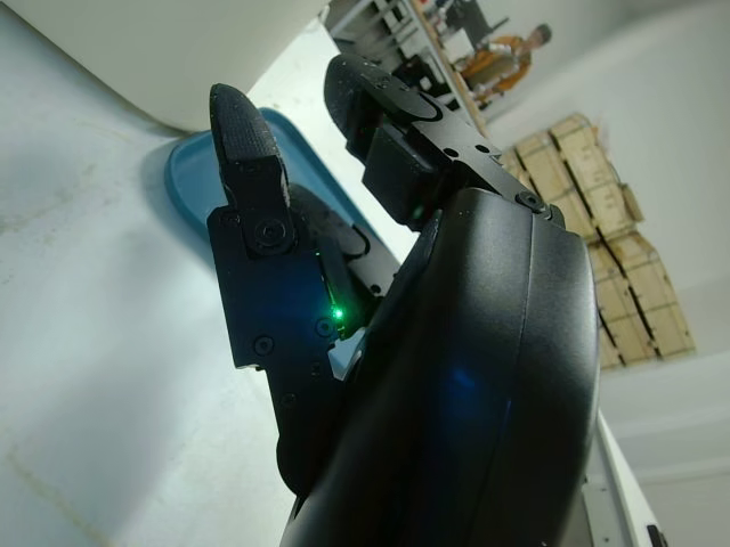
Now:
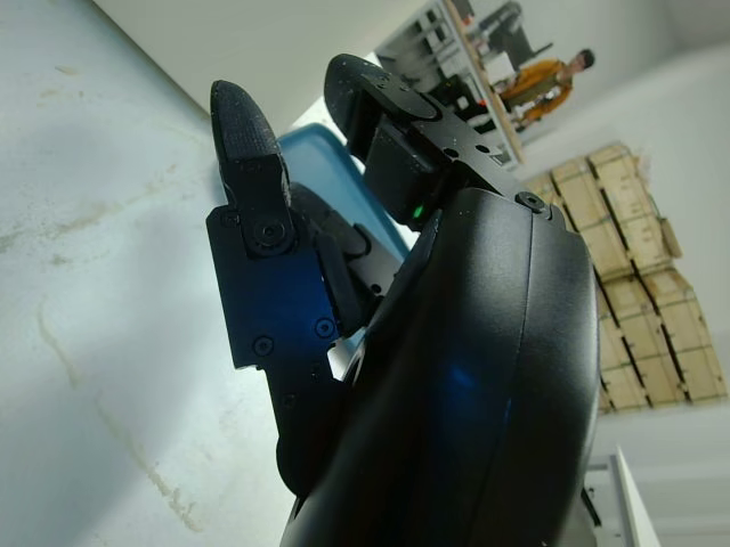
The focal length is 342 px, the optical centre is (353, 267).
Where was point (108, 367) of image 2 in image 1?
[26, 410]
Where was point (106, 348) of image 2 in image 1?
[21, 387]
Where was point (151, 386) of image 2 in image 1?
[82, 425]
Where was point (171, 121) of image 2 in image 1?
[87, 115]
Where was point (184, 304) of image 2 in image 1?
[116, 325]
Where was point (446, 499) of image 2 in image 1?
on the gripper
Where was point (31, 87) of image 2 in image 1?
out of view
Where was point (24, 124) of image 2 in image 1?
out of view
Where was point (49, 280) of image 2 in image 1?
out of view
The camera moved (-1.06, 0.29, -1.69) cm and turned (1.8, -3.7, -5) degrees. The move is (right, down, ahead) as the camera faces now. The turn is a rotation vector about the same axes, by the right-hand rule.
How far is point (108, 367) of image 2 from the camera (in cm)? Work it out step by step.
Match in image 1: (26, 410)
Lens distortion: too large to triangulate
Depth by eye ≈ 13.9 cm
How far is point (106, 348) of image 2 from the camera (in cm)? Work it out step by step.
Match in image 1: (21, 387)
Lens distortion: too large to triangulate
Depth by eye ≈ 14.0 cm
